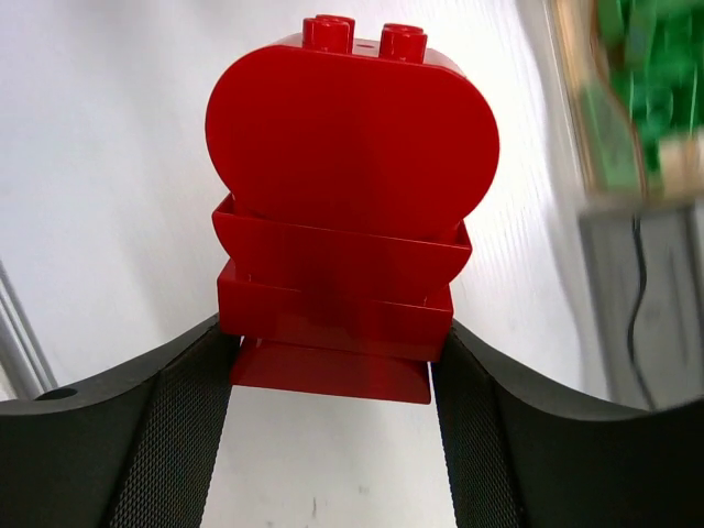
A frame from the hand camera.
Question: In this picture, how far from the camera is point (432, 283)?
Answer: 11.0 cm.

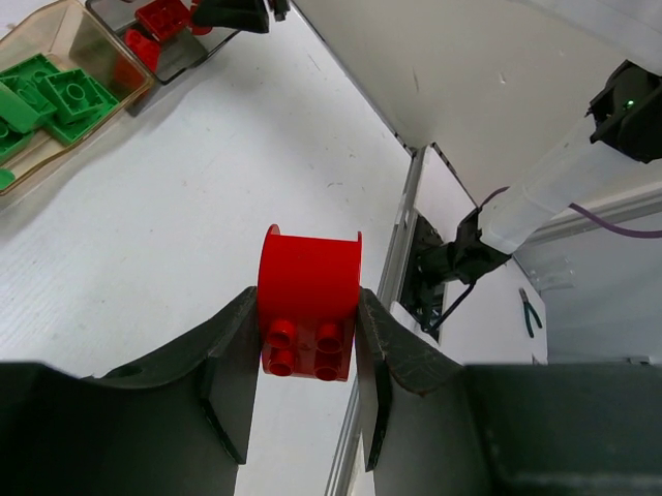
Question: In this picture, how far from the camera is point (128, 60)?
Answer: 33.1 cm.

